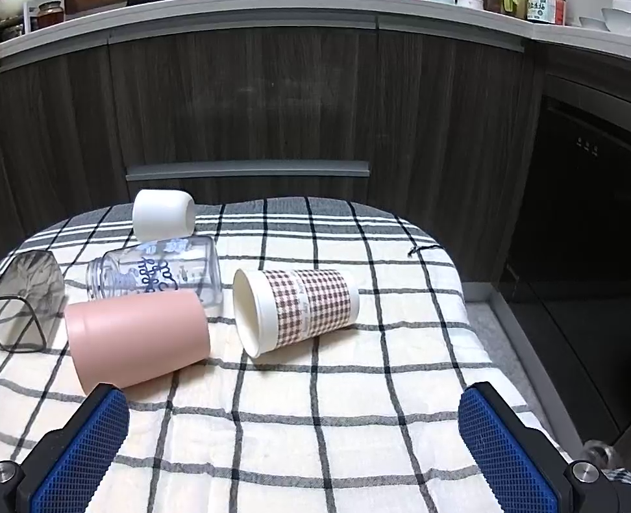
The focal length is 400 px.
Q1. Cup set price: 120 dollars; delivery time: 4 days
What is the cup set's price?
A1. 120 dollars

Q2. The surface at (34, 100) — depth?
A2. roughly 30.1 inches

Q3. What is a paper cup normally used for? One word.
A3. Drinking

Q4. is the camera less than 4.5 inches away from the pink cup at (138, 343)
A4. no

Q5. Camera-to-white cup at (162, 213) range?
A5. roughly 17.4 inches

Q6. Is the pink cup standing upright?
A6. No, it is lying on its side.

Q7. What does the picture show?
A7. Several cups and clear containers lie on their sides on a checked cloth in front of dark cabinets, with a gripper's two blue-padded fingers in the foreground.

